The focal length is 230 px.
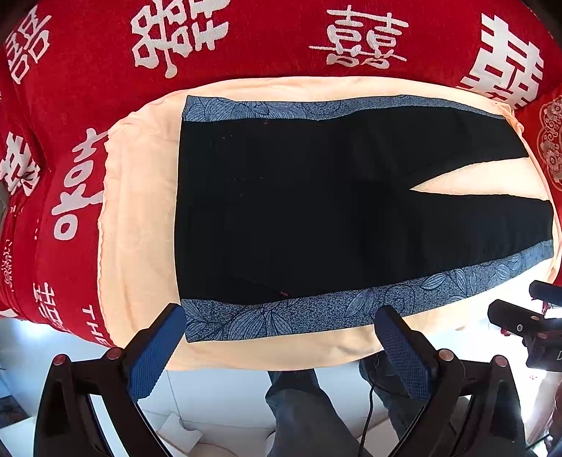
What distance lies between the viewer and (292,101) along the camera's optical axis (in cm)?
35.3

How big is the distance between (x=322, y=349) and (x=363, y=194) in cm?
22.6

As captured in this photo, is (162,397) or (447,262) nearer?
(447,262)

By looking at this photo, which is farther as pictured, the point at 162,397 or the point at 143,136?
the point at 162,397

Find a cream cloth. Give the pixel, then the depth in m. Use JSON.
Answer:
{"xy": [137, 247], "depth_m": 0.300}

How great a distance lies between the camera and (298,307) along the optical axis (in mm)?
261

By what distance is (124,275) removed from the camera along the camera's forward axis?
0.291m

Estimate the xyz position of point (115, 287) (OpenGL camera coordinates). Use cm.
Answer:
(-26.9, -9.2, -28.7)

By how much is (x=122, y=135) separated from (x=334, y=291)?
48.4cm

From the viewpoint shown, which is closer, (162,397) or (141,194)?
(141,194)

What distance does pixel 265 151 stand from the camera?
1.037 feet

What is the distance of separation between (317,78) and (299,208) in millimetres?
270

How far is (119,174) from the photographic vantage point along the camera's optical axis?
1.077 feet

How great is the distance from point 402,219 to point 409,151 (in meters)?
0.118

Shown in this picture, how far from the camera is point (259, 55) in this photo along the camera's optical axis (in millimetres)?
312

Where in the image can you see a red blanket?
(276, 36)

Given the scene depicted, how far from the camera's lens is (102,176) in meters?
0.333

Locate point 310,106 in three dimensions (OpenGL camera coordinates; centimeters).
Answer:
(5.2, 21.0, -34.9)

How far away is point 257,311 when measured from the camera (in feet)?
0.834
